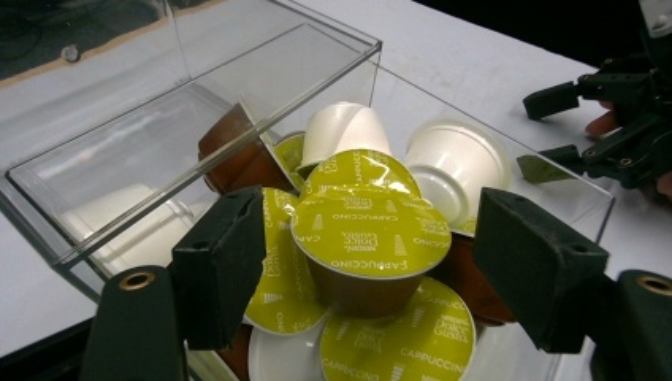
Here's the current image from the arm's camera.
> Estimate the extra distance from the camera to the point at x=579, y=91 compared with the point at x=626, y=138. Answer in centimeters. Number only.
7
> How far back from the lens is the point at x=668, y=157? Answer in centimeters. Number only.
22
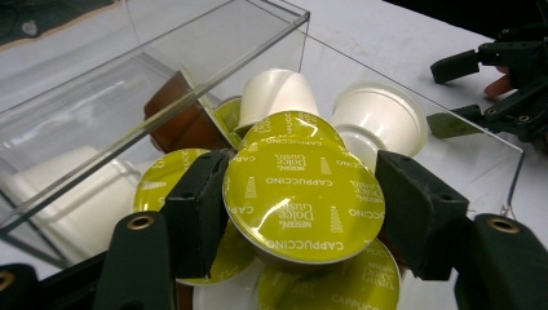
> Estimate the extra distance from the camera to the point at x=450, y=71 compared with the point at x=317, y=184. Answer in centimeters. Number only.
22
> How far back from the lens is the point at x=221, y=138? Answer in centimeters. Number only.
14
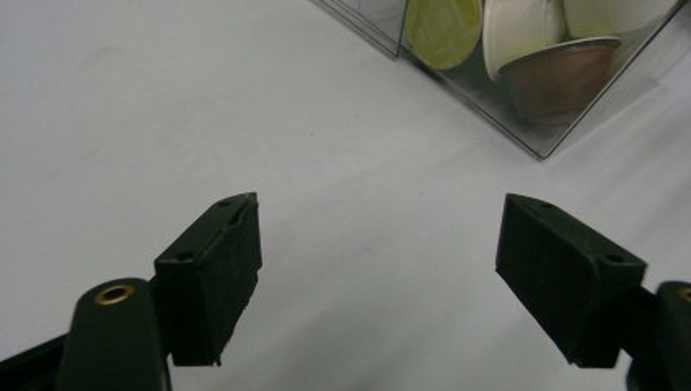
> Estimate the extra distance from the camera to the point at x=665, y=194 compared with the point at x=598, y=88. Answer in centimeters. Number only.
4
> How far back from the lens is the point at x=677, y=193? Answer in centimeters. Number only.
27
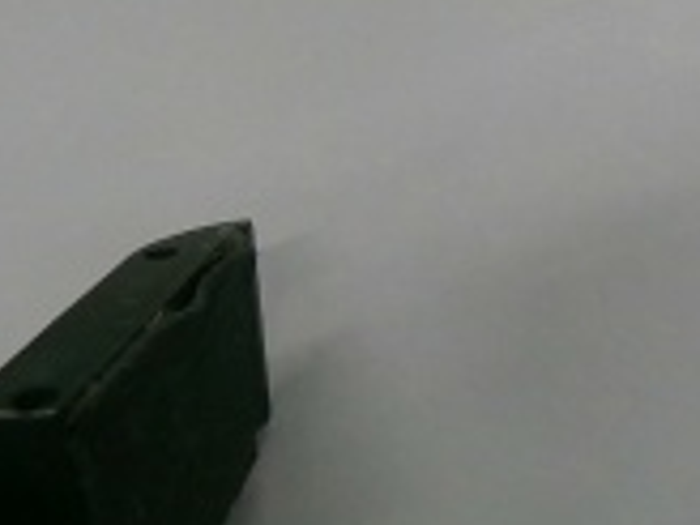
> Estimate the extra distance from the camera to the point at x=322, y=215 compared with the point at x=603, y=454. Answer in centimeters. Number only.
2
> How far back from the lens is the point at x=603, y=394? Answer in centimeters. Number only.
13
